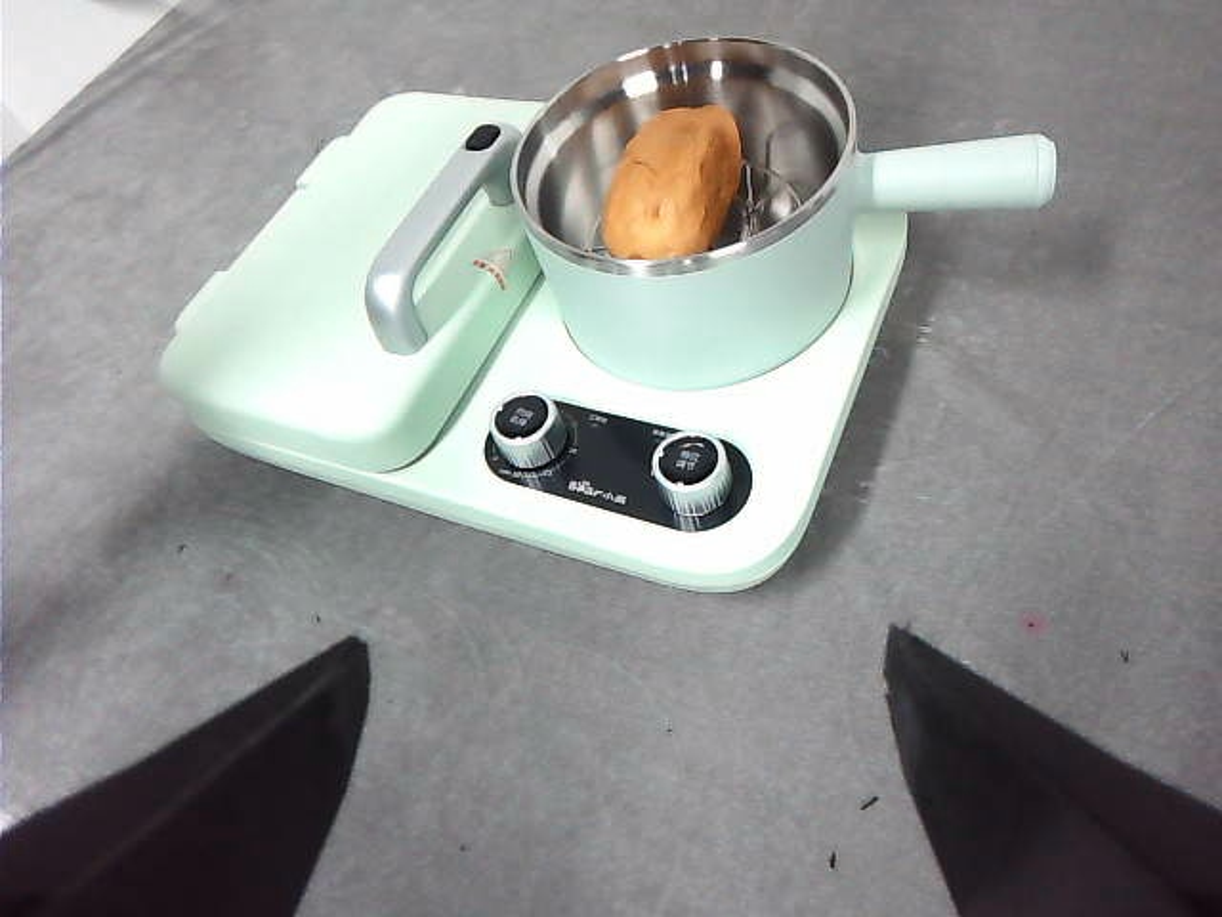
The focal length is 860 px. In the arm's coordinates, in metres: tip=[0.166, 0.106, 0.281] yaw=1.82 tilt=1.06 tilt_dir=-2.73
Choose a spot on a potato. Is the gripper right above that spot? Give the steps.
Potato: pixel (673, 182)
Spot straight below the gripper: below the image
Error right in the image ≈ -0.011 m
Error up in the image ≈ 0.278 m
Image right, in the arm's axes = (cos(yaw), sin(yaw)) = (cos(1.82), sin(1.82)) = (-0.247, 0.969)
Image up, in the arm's axes = (-sin(yaw), cos(yaw)) = (-0.969, -0.247)
Move = error right · image right + error up · image up = -0.011 · (-0.247, 0.969) + 0.278 · (-0.969, -0.247) = (-0.267, -0.079) m
New position = tip + move = (0.166, 0.106) + (-0.267, -0.079) = (-0.101, 0.027) m
Distance to move = √((-0.267)² + (-0.079)²) = 0.278 m
Lined up (within 0.02 m)? 0.278 ≥ 0.02, so no
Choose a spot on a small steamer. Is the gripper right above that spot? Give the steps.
Small steamer: pixel (697, 287)
Spot straight below the gripper: below the image
Error right in the image ≈ -0.005 m
Error up in the image ≈ 0.223 m
Image right, in the arm's axes = (cos(yaw), sin(yaw)) = (cos(1.82), sin(1.82)) = (-0.247, 0.969)
Image up, in the arm's axes = (-sin(yaw), cos(yaw)) = (-0.969, -0.247)
Move = error right · image right + error up · image up = -0.005 · (-0.247, 0.969) + 0.223 · (-0.969, -0.247) = (-0.215, -0.060) m
New position = tip + move = (0.166, 0.106) + (-0.215, -0.060) = (-0.049, 0.046) m
Distance to move = √((-0.215)² + (-0.060)²) = 0.223 m
Lined up (within 0.02 m)? 0.223 ≥ 0.02, so no
